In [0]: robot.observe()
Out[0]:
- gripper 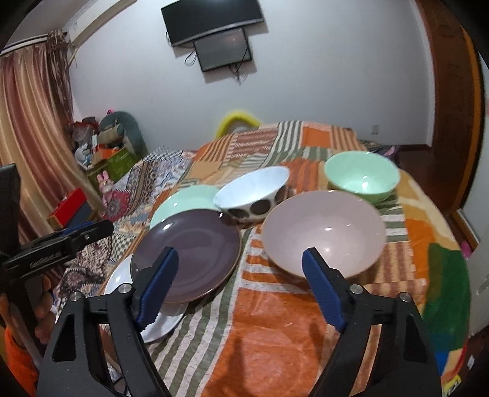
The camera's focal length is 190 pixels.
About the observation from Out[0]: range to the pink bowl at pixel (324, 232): 246 millimeters
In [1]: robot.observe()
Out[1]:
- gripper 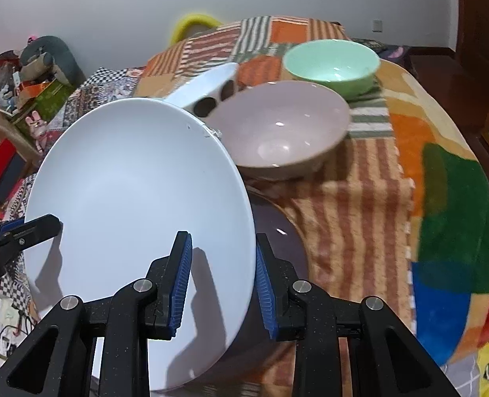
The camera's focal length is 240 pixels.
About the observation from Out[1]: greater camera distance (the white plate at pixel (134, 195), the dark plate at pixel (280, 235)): The dark plate
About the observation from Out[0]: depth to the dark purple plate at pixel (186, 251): 297 millimeters
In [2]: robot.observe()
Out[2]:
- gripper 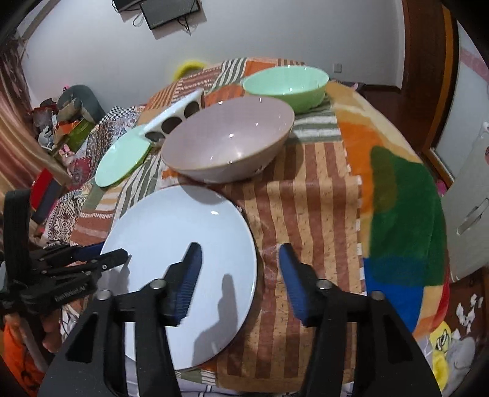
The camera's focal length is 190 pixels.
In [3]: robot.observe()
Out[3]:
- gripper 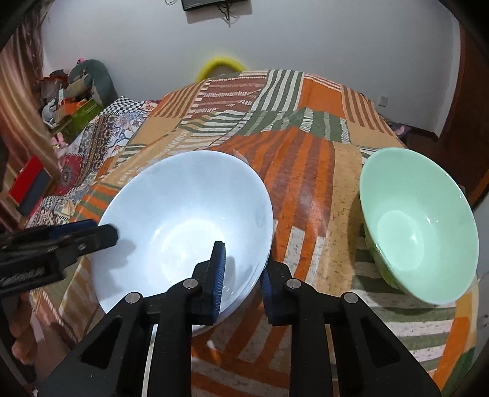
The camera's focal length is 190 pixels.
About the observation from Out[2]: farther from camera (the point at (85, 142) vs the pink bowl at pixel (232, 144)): The point at (85, 142)
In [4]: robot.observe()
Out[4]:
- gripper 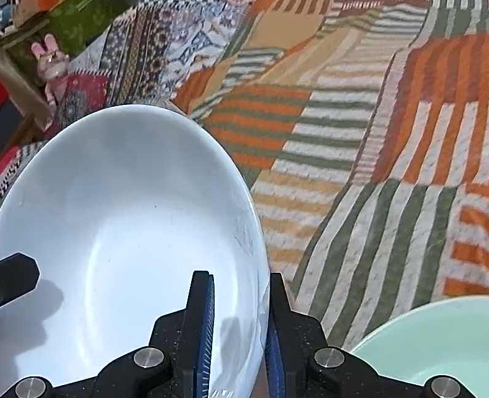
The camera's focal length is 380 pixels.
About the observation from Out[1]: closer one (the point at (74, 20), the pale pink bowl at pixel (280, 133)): The pale pink bowl at pixel (280, 133)
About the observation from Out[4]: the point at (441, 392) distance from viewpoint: 64 millimeters
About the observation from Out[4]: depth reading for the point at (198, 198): 150 millimeters
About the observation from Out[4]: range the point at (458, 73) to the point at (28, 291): 394 millimeters
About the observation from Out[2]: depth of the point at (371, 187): 163 millimeters
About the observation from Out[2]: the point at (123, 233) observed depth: 204 millimeters
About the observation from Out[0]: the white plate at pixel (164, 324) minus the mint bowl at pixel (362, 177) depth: -99 millimeters
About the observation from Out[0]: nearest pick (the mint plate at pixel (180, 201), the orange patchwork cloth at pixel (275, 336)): The orange patchwork cloth
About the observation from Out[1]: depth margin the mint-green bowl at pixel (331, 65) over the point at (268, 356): 166 millimeters
